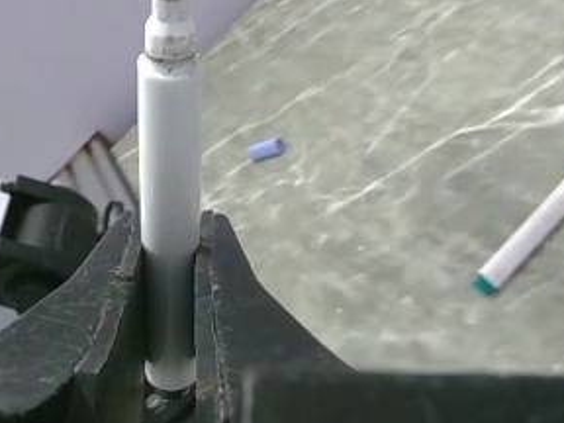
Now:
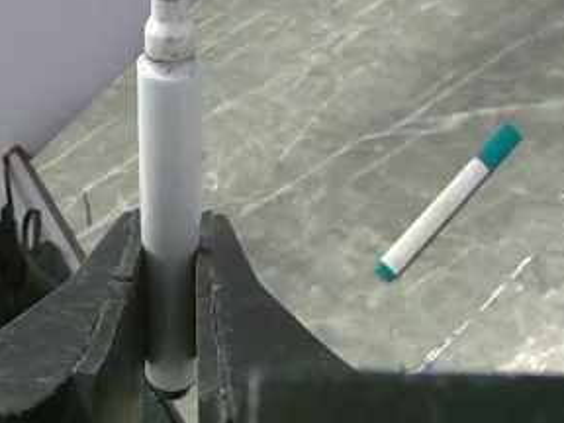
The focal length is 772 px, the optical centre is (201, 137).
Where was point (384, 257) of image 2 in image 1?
[483, 268]
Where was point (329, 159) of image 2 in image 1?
[422, 154]
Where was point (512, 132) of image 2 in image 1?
out of view
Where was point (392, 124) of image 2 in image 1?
[491, 115]
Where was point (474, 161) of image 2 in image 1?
out of view
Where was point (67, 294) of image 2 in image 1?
on the gripper
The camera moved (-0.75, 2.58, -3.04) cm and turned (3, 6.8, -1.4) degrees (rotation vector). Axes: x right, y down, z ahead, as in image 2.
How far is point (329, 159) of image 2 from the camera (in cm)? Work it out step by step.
In image 1: (422, 154)
Lens distortion: small
Without the rotation = (422, 154) rotated by (-3, -6.8, 1.4) degrees = (325, 198)
Parallax in y = 198 - 159 = 39 px
Pixels from centre = 198 - 137 = 61 px
Depth = (focal length * move down - pixels from centre * move ahead) / parallax = (772 * 2.58 - 61 * (-3.04)) / 39 = (1991.76 - (-185.44)) / 39 = 2177.2 / 39 = 55.8 cm
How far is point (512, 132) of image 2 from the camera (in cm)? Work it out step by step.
In image 1: out of view, so can't triangulate
Estimated depth: about 46.9 cm
